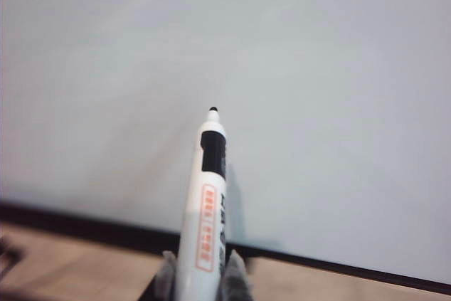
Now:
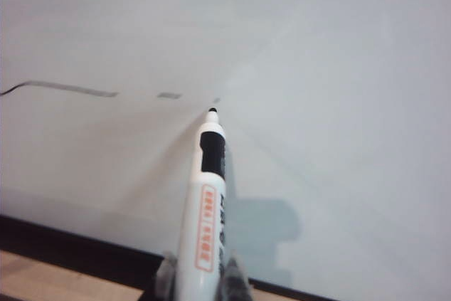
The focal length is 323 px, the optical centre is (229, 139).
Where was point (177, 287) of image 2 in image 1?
on the gripper
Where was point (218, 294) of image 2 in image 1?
on the gripper
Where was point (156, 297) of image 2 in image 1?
on the gripper
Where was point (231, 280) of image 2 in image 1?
on the gripper
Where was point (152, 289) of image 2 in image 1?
on the gripper
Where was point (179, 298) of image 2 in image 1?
on the gripper
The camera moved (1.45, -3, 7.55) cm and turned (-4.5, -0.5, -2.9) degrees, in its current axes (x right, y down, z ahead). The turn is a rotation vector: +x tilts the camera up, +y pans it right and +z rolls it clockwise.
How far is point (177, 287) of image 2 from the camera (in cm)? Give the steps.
Same point in image 1: it moves with the camera, so can't triangulate
Estimated depth ~ 8.7 cm
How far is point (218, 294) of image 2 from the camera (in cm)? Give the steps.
Same point in image 1: it moves with the camera, so can't triangulate
Estimated depth ~ 8.7 cm
